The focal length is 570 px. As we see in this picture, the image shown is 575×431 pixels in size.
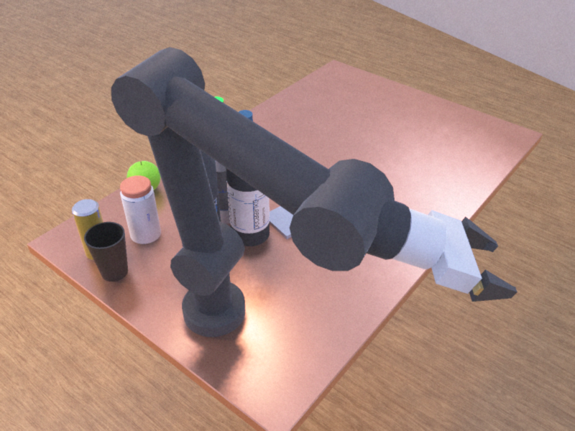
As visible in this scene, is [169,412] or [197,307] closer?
[197,307]

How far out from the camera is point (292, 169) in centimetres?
67.7

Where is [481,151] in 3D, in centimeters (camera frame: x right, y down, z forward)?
(52.6, -17.5, 154.9)

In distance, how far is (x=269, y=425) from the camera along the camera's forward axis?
945 mm

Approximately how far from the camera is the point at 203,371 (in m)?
1.023

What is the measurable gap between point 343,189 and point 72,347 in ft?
5.515

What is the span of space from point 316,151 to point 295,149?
2.769 feet

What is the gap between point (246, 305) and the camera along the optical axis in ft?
3.730

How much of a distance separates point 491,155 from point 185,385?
47.59 inches

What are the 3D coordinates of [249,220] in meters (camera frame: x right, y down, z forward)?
(-0.082, 0.010, 1.212)

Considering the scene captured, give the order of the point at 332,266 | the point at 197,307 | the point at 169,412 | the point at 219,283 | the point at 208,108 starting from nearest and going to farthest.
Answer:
the point at 332,266 < the point at 208,108 < the point at 219,283 < the point at 197,307 < the point at 169,412

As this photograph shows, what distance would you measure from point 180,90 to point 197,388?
1.358 metres

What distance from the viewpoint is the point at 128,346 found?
6.629ft

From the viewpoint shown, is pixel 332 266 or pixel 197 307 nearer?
pixel 332 266

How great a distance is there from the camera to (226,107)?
2.483ft

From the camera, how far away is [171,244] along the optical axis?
126.6 centimetres

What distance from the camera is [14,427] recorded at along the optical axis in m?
1.789

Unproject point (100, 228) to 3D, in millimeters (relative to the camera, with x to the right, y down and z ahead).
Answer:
(-380, 26, 1161)

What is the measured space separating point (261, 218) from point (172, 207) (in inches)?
12.84

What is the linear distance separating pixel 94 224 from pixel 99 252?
0.259 feet

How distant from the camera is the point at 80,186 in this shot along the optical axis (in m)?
2.703

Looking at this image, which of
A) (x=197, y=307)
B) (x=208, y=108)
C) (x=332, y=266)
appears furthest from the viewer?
(x=197, y=307)
